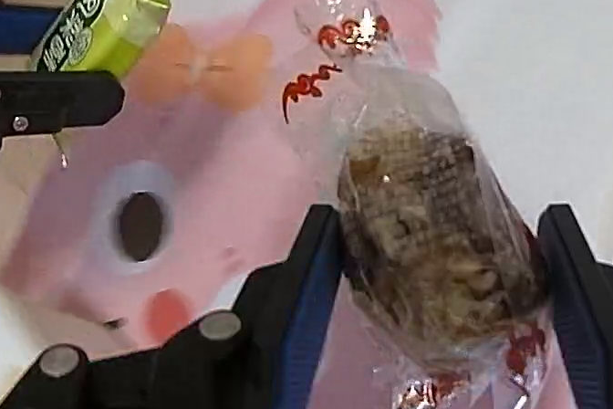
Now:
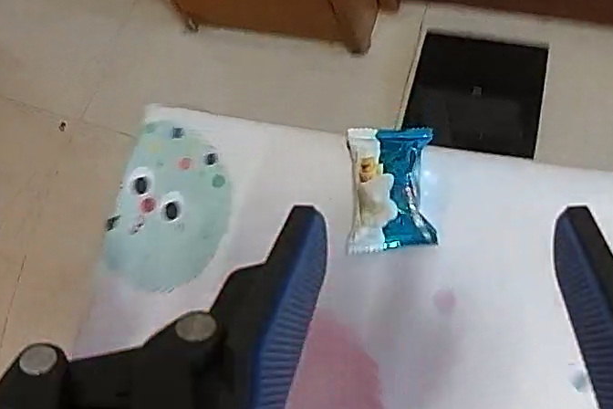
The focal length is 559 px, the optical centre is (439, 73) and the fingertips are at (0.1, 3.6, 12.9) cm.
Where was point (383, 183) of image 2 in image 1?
out of view
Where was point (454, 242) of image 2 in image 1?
out of view
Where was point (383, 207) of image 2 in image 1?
out of view
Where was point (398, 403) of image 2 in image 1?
[451, 50]
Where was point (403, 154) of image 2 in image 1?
out of view
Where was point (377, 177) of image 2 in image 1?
out of view
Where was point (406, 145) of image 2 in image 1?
out of view
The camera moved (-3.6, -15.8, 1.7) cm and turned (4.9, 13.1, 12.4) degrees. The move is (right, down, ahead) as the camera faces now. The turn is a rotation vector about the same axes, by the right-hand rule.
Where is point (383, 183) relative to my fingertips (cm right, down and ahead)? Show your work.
In image 1: out of view, so can't triangulate
Depth ~ 30.7 cm
Right of the camera = (x - centre x) * depth / focal length = (383 - 439) * 30.7 / 559 = -3.1 cm
Down from the camera = (y - centre y) * depth / focal length = (183 - 73) * 30.7 / 559 = 6.0 cm
Offset = (right, down, depth) - fingertips = (-3.1, 6.0, 30.7) - (0.1, 3.6, 12.9) = (-3.2, 2.4, 17.8) cm
Between the fingers? no
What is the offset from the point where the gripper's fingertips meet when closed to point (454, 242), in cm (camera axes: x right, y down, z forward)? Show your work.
In image 1: out of view, so can't triangulate
Depth ~ 30.9 cm
Right of the camera ~ 0.9 cm
Down from the camera ~ 9.6 cm
Offset = (right, down, depth) - fingertips = (0.9, 9.6, 30.9) - (0.1, 3.6, 12.9) = (0.8, 6.0, 18.0) cm
Between the fingers? no
